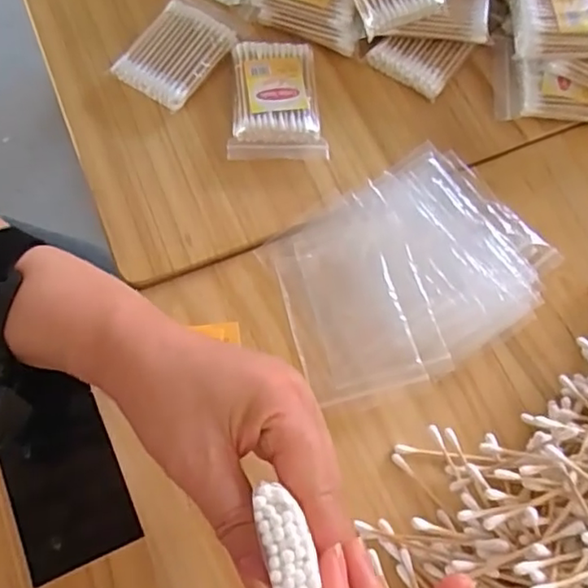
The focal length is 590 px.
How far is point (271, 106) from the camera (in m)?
0.398
